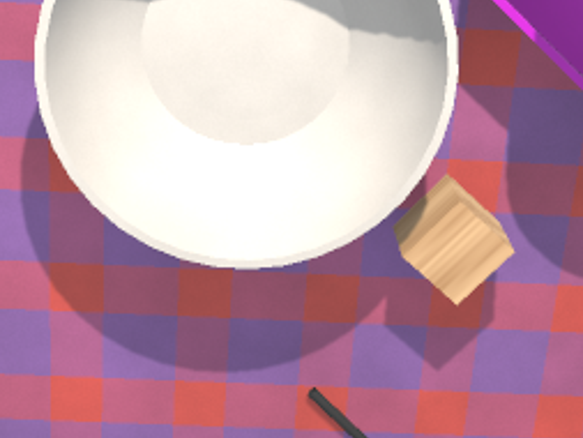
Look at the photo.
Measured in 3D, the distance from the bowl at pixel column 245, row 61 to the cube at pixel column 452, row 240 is 0.088 m.
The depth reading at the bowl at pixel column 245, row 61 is 0.413 m.
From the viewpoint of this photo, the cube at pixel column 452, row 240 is 0.416 m away.
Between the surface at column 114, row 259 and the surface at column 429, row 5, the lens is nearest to the surface at column 429, row 5.
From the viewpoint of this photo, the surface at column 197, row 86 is 0.416 m away.
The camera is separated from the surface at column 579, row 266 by 0.451 m.
